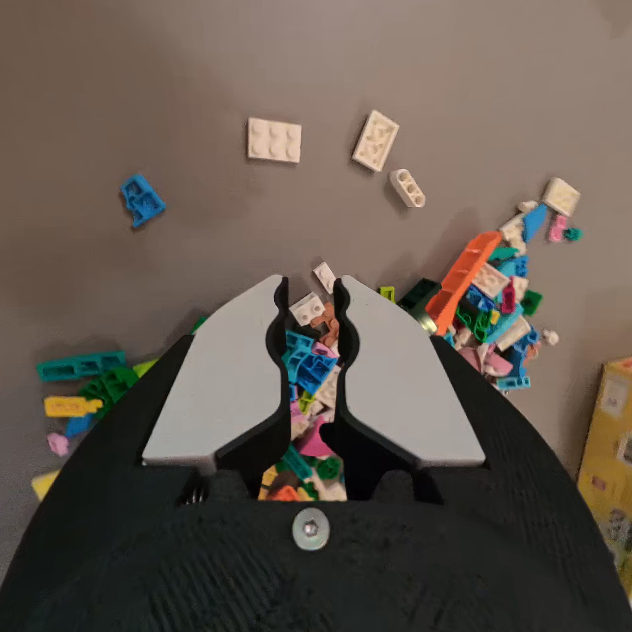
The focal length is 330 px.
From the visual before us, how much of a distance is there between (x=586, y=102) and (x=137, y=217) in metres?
0.272

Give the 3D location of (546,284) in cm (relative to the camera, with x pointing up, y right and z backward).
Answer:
(2.3, 16.7, -24.0)

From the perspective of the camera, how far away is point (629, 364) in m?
0.285

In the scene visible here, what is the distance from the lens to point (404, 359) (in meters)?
0.087

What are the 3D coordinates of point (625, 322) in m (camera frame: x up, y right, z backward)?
(-0.005, 0.265, -0.285)

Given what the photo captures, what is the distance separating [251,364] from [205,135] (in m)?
0.112

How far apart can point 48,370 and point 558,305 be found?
321mm

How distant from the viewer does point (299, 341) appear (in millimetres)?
177

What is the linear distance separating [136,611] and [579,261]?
0.307m

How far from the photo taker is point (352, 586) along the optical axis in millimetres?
46

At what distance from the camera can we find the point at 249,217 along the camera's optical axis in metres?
0.157

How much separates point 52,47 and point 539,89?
0.799 ft

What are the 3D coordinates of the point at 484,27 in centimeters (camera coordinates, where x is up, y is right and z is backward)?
(15.3, 8.9, -16.7)

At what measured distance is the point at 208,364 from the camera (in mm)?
85

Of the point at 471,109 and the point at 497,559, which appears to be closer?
the point at 497,559

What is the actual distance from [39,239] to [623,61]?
342 mm

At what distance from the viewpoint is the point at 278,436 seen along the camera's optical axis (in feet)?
0.241

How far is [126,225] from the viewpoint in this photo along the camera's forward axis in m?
0.141

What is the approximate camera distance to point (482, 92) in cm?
17.8
